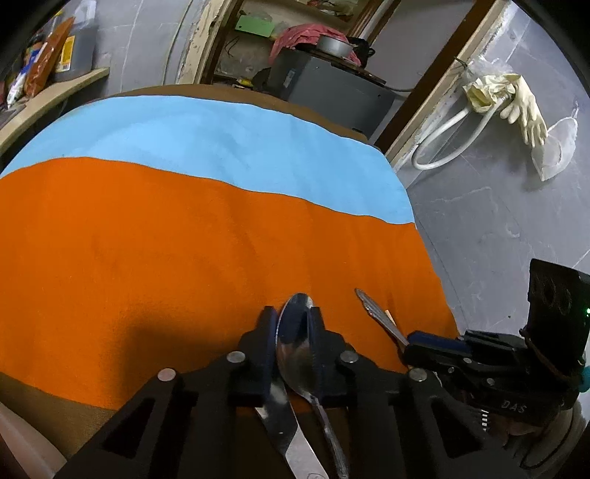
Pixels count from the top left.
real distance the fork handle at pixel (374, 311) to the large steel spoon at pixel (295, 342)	7.1 cm.
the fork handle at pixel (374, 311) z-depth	15.4 cm.
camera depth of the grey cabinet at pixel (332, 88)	75.7 cm.
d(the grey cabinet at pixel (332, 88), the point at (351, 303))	96.6 cm.
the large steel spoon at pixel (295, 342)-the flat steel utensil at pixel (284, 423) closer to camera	The flat steel utensil.
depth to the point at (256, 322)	11.6 cm.
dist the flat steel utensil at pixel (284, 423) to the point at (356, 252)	13.7 cm.
